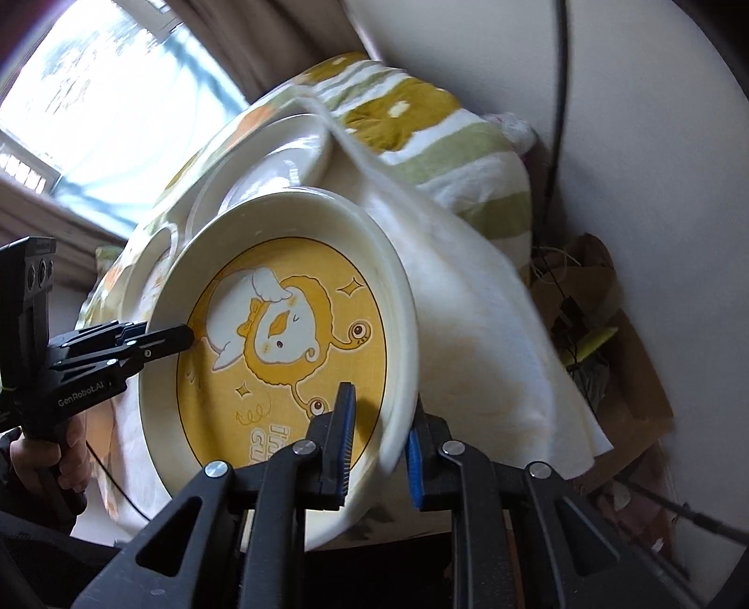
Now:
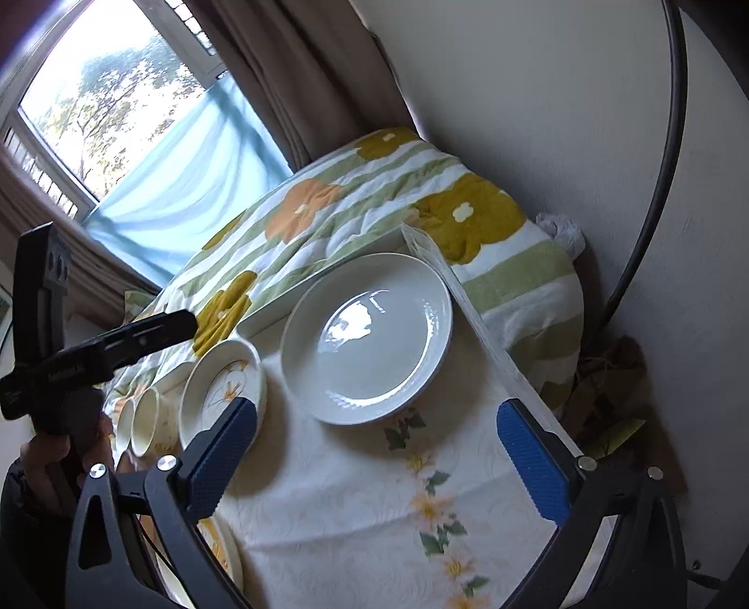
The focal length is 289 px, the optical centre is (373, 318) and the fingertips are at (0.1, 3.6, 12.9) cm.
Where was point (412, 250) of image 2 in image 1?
[307, 111]
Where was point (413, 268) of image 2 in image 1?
[306, 122]
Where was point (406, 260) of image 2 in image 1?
[301, 118]
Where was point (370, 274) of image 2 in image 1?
[275, 139]
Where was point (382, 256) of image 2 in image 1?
[283, 121]
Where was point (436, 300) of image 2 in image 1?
[317, 135]
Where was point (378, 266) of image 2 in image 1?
[281, 131]
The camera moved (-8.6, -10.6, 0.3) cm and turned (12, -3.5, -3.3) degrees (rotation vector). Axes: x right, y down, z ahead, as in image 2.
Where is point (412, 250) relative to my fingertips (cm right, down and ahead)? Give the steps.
Same point in image 1: (307, 111)
Lens distortion: too large to triangulate
Estimated depth: about 32.2 cm
Right of the camera: about 4.5 cm
Down from the camera: about -7.7 cm
Offset = (right, down, depth) - fingertips = (4.5, -7.7, 32.2) - (0.1, 3.6, 12.9) = (4.4, -11.3, 19.3) cm
Between the fingers? no
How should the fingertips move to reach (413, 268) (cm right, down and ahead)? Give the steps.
Same point in image 1: (306, 122)
Lens distortion: too large to triangulate
Estimated depth: about 30.0 cm
Right of the camera: about 4.3 cm
Down from the camera: about -5.3 cm
Offset = (right, down, depth) - fingertips = (4.3, -5.3, 30.0) - (0.1, 3.6, 12.9) = (4.2, -8.9, 17.1) cm
Between the fingers? no
